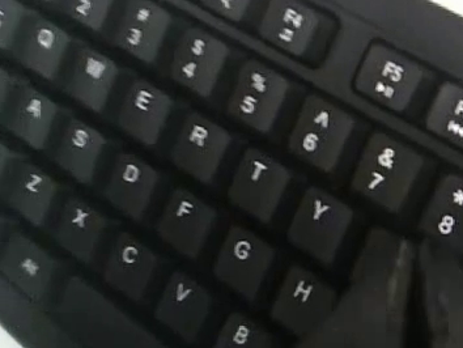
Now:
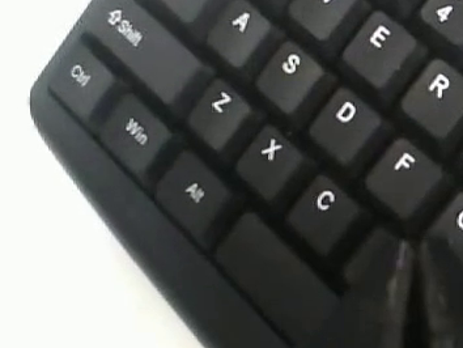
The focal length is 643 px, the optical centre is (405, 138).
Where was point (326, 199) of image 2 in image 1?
[128, 250]
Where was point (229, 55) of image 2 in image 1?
[30, 139]
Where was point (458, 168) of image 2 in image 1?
[226, 201]
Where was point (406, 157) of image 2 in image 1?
[182, 201]
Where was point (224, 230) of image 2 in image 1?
[58, 293]
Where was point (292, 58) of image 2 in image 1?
[78, 131]
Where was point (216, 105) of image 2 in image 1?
[29, 185]
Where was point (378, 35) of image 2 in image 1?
[140, 98]
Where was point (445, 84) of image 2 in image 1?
[200, 130]
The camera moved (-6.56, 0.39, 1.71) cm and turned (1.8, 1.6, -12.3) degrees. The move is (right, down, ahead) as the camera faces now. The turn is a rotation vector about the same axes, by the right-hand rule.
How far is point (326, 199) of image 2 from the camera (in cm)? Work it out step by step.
Match in image 1: (128, 250)
Lens distortion: small
Without the rotation = (128, 250) rotated by (-1.8, -1.6, 12.3) degrees = (85, 208)
Shift in x = 85 − 326 = -241 px
Pixels from centre = 85 − 405 = -320 px
Depth = (focal length × move right − pixels from centre × move ahead) / shift = (643 × (-6.56) − (-320) × 1.71) / (-241) = (-4218.08 − (-547.2)) / (-241) = -3670.88 / (-241) = 15.2 cm
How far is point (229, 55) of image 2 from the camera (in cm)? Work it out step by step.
Match in image 1: (30, 139)
Lens distortion: small
Without the rotation = (30, 139) rotated by (-1.8, -1.6, 12.3) degrees = (13, 76)
Shift in x = 13 − 229 = -216 px
Pixels from centre = 13 − 405 = -392 px
Depth = (focal length × move right − pixels from centre × move ahead) / shift = (643 × (-6.56) − (-392) × 1.71) / (-216) = (-4218.08 − (-670.32)) / (-216) = -3547.76 / (-216) = 16.4 cm
